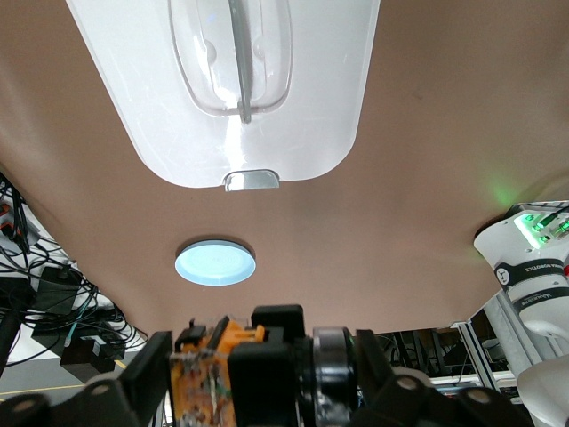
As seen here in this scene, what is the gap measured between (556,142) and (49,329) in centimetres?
128.9

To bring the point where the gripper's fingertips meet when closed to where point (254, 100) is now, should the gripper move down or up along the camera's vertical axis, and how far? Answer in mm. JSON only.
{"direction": "up", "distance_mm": 168}

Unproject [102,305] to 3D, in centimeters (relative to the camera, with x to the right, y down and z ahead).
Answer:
(-51.8, 25.6, 96.3)

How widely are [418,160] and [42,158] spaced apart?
634 mm

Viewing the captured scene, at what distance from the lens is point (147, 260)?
0.80 metres

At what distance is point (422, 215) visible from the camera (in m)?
0.76

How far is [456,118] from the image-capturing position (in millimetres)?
557

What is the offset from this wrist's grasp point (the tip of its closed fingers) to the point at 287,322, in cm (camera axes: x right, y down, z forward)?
(1.1, -0.7, 0.5)

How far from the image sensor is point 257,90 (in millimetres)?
319

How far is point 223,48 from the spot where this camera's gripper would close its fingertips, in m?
0.24

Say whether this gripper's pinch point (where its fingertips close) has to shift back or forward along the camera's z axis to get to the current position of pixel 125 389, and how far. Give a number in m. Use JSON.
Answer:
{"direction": "back", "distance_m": 0.050}

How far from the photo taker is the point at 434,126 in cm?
56.6

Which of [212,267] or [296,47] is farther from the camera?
[212,267]

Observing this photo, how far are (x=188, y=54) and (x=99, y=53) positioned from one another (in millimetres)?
71

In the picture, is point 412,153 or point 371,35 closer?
point 371,35

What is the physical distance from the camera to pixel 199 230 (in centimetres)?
72.7

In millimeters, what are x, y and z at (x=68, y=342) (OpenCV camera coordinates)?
(-624, 365, 978)

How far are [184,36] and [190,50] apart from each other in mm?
11

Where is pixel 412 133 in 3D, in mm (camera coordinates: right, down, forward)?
(211, -135, 573)

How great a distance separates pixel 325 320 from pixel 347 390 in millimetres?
1109

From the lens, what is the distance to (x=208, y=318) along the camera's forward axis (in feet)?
3.56

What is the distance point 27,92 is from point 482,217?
34.61 inches

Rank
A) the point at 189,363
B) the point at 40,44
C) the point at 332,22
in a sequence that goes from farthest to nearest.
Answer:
the point at 40,44
the point at 332,22
the point at 189,363

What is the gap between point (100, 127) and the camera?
0.51 m

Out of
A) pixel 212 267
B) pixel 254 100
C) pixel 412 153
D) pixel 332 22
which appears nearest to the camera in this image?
pixel 332 22

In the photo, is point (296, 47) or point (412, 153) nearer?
point (296, 47)

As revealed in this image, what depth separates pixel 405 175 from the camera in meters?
0.65
